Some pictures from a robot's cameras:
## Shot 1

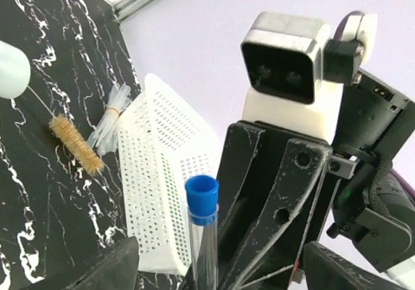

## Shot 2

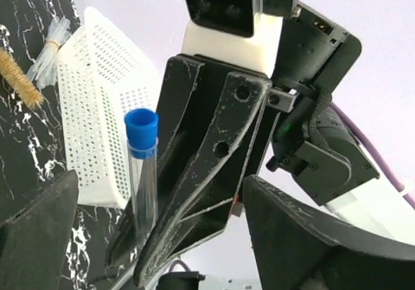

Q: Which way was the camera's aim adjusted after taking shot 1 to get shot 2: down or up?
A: Down
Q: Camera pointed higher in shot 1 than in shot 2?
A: Yes
